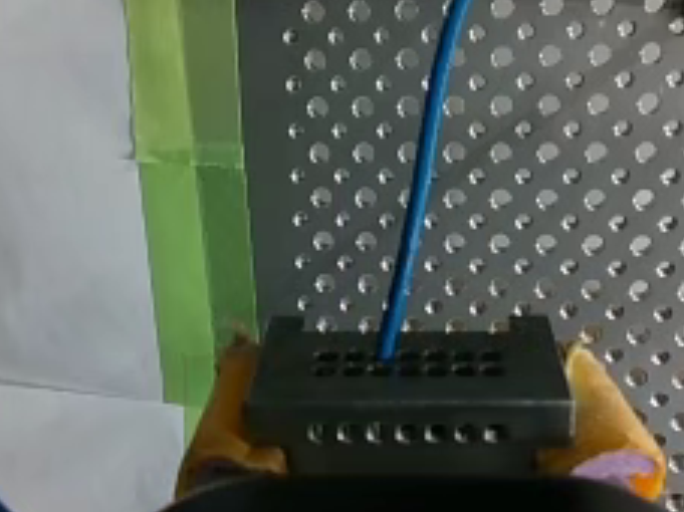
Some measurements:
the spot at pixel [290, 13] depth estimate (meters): 0.39
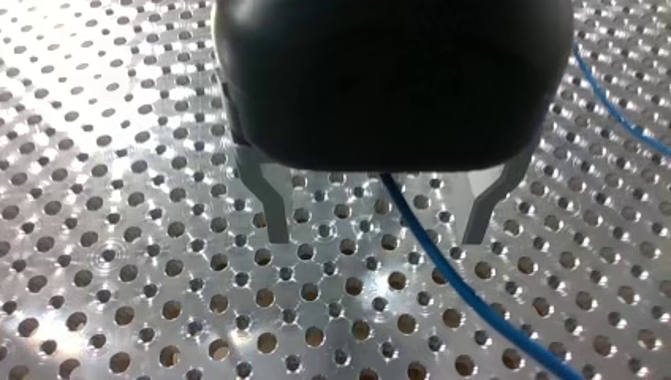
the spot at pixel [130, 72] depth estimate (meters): 0.28
